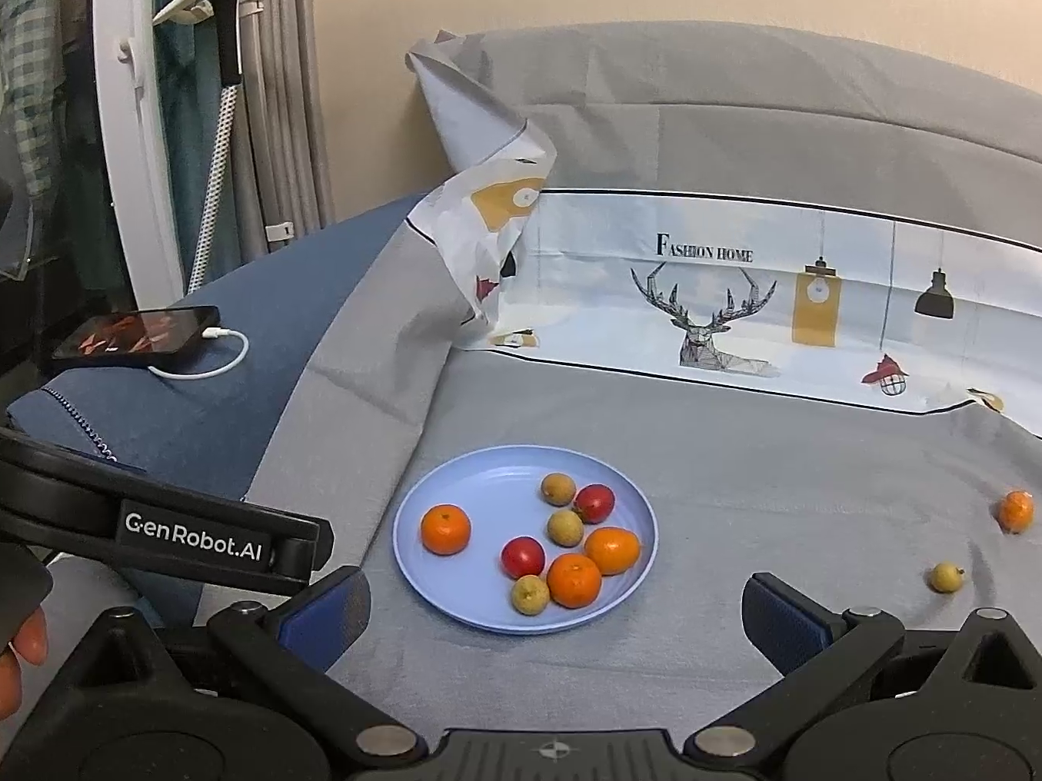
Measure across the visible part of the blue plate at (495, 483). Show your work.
Real span ≈ 19.1 cm
Endpoints: (393, 540), (657, 540)
Span in pixels = 657 - 393 = 264 px
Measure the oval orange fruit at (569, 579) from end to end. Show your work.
Real span ≈ 3.6 cm
Endpoints: (546, 574), (600, 586)
Span in pixels = √((600 - 546)² + (586 - 574)²) = 55 px
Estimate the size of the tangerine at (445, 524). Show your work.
Real span ≈ 3.7 cm
Endpoints: (445, 504), (445, 555)
Span in pixels = 555 - 504 = 51 px
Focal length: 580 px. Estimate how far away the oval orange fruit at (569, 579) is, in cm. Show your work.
Depth = focal length · real span / span in pixels = 580 · 3.6 / 55 = 38.0 cm
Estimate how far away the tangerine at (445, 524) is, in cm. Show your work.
Depth = focal length · real span / span in pixels = 580 · 3.7 / 51 = 42.1 cm
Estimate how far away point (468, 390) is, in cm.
61.0
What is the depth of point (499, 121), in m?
0.678
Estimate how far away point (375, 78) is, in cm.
88.0
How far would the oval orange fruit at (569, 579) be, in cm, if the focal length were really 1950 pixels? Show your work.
Depth = focal length · real span / span in pixels = 1950 · 3.6 / 55 = 127.6 cm
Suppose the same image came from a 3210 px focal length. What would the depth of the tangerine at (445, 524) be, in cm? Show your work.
Depth = focal length · real span / span in pixels = 3210 · 3.7 / 51 = 232.9 cm
